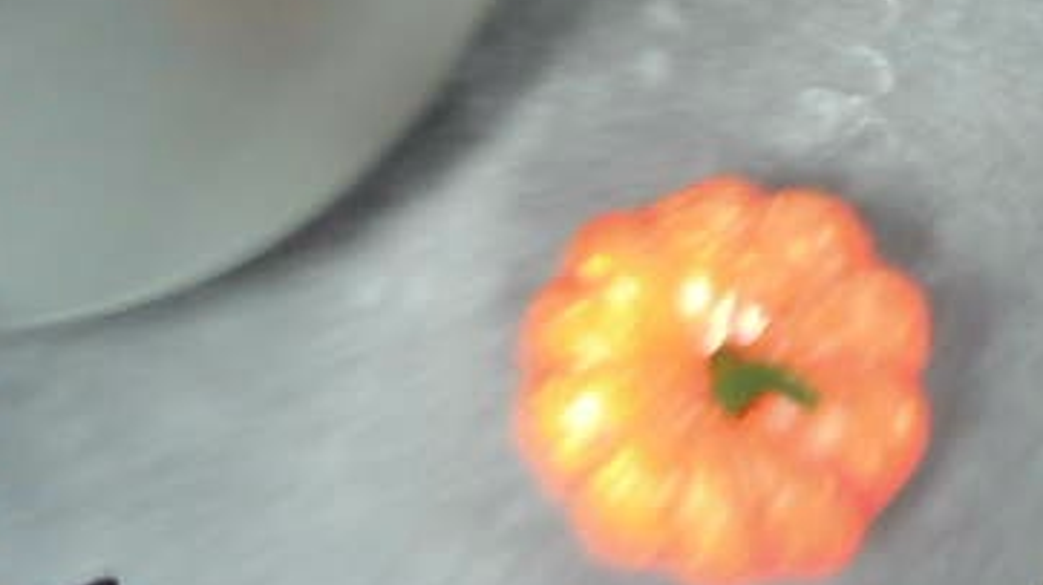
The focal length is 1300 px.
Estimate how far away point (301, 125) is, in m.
0.259
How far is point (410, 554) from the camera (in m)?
0.298
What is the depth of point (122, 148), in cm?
23.3
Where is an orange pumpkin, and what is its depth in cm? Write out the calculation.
Pixel: (721, 413)
Edge pixels: (522, 383), (920, 383)
Size in pixels = 920 - 522 = 398 px
Physical size ≈ 7.7 cm
Distance from the camera = focal length · physical size / size in pixels = 1300 · 7.7 / 398 = 25.2 cm
